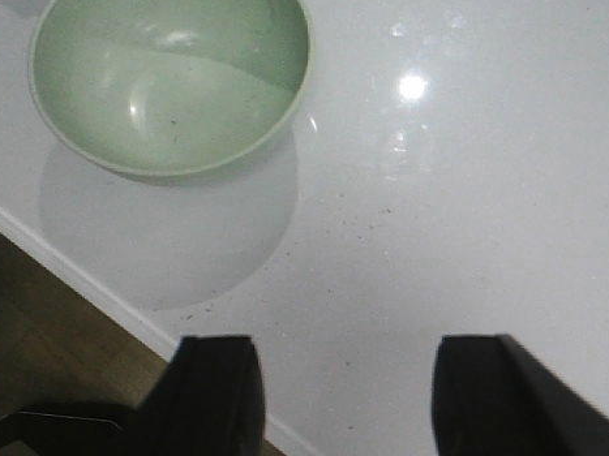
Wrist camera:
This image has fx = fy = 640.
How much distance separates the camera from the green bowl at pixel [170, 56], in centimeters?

35.8 centimeters.

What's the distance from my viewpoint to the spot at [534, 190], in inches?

13.3 inches.

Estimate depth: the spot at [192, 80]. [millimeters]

356 millimeters.

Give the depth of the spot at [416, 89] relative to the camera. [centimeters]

36.1 centimeters.

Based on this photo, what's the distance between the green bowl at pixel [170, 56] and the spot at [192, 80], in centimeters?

1.8 centimeters.

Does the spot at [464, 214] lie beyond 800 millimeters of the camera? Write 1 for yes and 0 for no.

0

